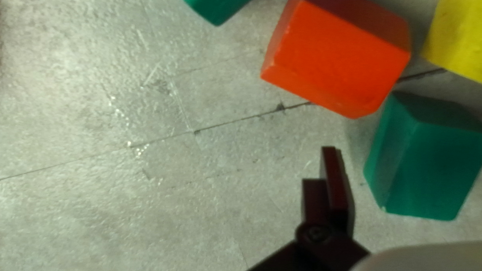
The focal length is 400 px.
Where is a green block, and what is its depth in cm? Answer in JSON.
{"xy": [432, 143], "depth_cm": 14.7}
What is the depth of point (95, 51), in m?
0.160
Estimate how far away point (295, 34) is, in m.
0.125
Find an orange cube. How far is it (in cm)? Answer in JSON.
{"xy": [339, 48], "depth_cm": 12.7}
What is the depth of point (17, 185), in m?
0.187
